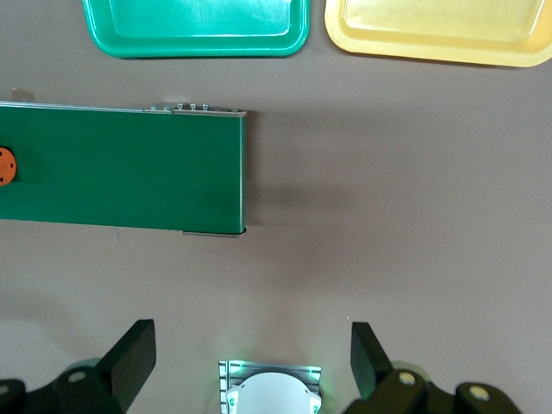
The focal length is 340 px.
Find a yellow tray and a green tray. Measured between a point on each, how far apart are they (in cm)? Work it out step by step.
Yellow tray: at (487, 32), depth ~ 38.0 cm
Green tray: at (127, 28), depth ~ 39.7 cm
Offset in the image plane ~ 42.3 cm
Depth offset = 39.7 - 38.0 = 1.7 cm
Distance = sqrt(offset in the image plane**2 + depth offset**2) = sqrt(42.3**2 + 1.7**2) = 42.3 cm
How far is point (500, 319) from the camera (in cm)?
56.0
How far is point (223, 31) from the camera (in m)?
0.393
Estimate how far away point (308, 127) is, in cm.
43.7
